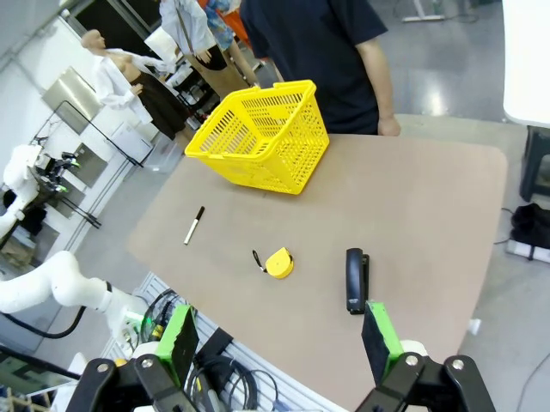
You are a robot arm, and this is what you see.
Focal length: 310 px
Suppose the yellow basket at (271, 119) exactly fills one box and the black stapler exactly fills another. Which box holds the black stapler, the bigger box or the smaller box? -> The smaller box.
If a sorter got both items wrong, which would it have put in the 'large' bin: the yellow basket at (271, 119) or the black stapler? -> The black stapler.
